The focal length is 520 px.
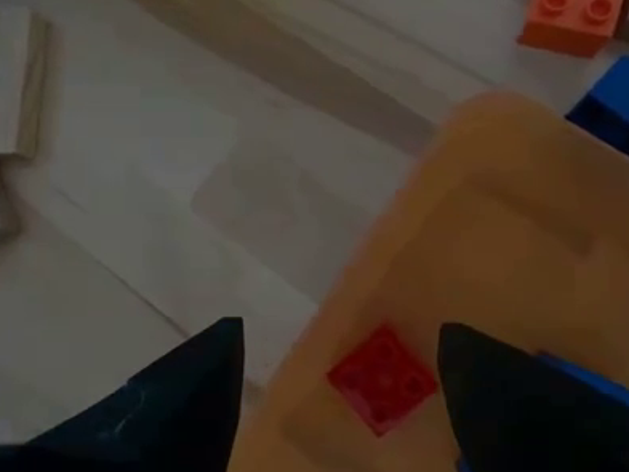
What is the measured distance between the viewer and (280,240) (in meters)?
0.234

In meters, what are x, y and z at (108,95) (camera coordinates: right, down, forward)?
(-0.102, -0.069, 0.255)

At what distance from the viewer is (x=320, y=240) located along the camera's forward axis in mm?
231

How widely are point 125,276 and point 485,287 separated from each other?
162mm

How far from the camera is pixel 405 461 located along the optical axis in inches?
8.46

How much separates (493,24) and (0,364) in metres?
0.279

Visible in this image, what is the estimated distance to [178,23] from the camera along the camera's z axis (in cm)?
25.3

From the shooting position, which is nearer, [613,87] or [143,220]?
[613,87]

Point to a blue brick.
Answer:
[599,380]

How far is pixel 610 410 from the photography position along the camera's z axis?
6.8 cm

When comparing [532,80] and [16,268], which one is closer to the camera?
[532,80]

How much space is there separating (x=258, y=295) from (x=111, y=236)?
78 millimetres

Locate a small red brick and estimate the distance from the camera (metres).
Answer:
(381,378), 0.202 metres

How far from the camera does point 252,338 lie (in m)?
0.231

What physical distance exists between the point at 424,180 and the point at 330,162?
0.138 feet

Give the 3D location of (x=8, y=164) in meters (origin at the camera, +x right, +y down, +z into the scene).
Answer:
(-0.155, -0.036, 0.259)

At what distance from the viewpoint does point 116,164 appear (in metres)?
0.250

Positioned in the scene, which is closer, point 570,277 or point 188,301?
point 570,277

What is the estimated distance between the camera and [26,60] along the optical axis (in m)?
0.249

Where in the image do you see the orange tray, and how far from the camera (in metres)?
(581, 247), 0.214 metres
